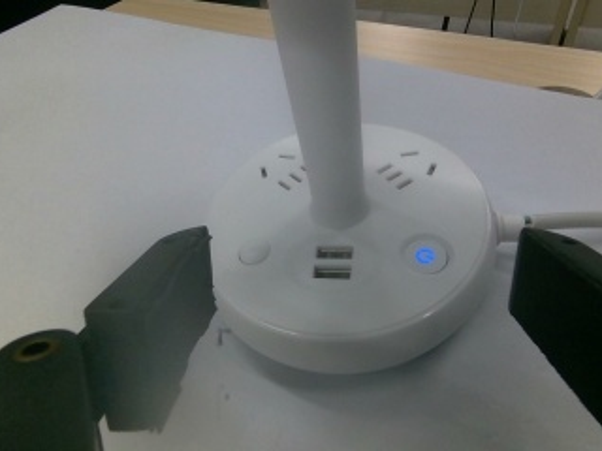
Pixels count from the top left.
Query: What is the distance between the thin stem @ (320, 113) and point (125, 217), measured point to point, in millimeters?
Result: Roughly 146 millimeters
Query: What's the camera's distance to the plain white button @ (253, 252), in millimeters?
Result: Roughly 152 millimeters
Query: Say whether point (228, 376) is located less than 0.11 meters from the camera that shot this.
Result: No
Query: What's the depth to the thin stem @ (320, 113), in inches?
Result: Roughly 4.7 inches
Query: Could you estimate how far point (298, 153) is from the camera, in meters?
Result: Roughly 0.188 meters
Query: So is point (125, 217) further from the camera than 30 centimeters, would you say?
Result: No
